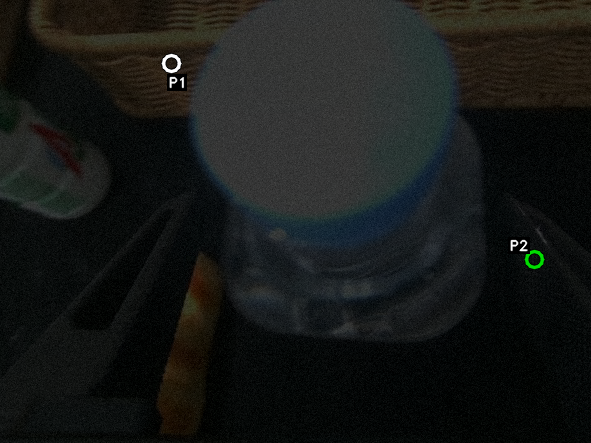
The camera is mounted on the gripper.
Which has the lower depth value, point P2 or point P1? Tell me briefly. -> It looks like point P2 is nearer.
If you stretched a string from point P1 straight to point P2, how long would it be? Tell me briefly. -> Somewhere around 18.6 cm.
